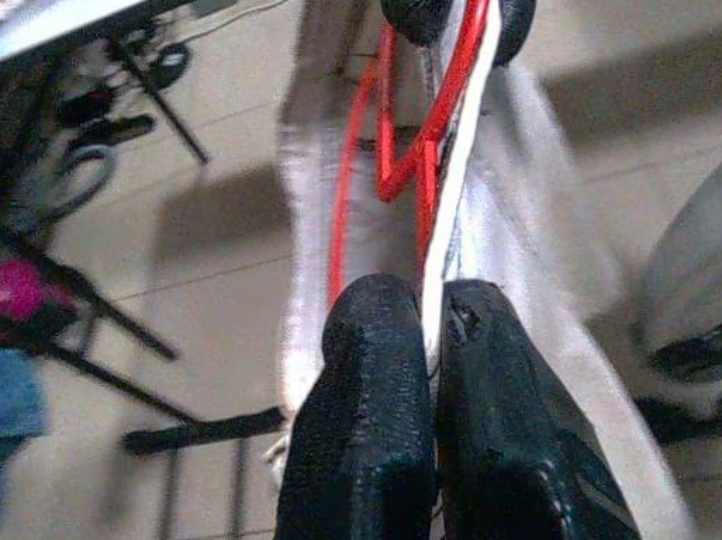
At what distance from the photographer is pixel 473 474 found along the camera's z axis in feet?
0.201

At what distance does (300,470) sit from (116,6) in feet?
2.059

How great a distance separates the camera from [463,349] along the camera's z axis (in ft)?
0.243

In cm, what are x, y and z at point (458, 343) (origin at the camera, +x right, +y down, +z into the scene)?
(1.3, 1.0, 7.6)

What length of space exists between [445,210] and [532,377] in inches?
1.22

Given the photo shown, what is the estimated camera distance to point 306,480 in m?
0.061

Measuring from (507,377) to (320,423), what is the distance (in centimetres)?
2.3

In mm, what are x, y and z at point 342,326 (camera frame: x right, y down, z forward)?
(-2, 7, 75)

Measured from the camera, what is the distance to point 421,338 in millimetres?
75

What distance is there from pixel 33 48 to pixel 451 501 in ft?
2.259

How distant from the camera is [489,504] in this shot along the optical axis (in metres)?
0.061

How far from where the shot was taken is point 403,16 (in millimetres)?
120

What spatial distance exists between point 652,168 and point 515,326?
1127 millimetres

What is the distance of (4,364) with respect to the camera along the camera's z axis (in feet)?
1.960

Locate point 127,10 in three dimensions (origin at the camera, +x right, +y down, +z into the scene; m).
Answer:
(-0.231, -0.258, 0.567)

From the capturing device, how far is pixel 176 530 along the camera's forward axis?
101.4 centimetres

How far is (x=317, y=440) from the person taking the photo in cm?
6.4
